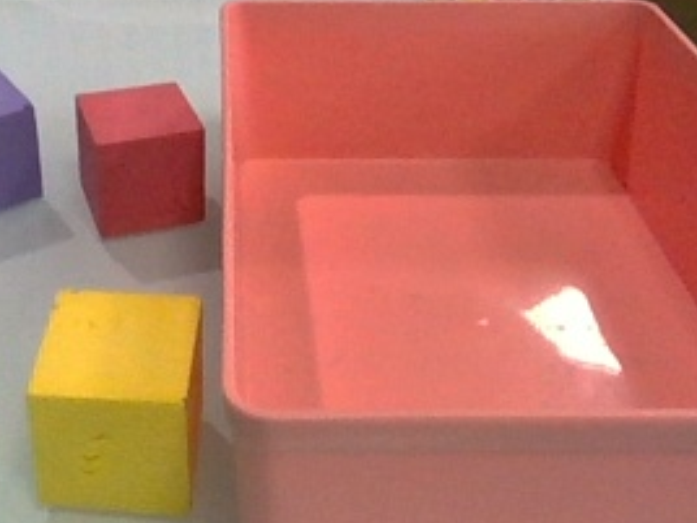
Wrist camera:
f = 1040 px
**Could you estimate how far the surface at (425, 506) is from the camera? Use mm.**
351 mm

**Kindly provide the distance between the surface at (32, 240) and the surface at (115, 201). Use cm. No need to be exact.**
5 cm

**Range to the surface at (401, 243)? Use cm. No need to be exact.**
57 cm

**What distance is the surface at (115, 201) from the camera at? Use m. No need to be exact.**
0.54 m

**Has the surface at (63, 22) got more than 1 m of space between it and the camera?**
no

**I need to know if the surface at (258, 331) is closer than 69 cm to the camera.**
yes

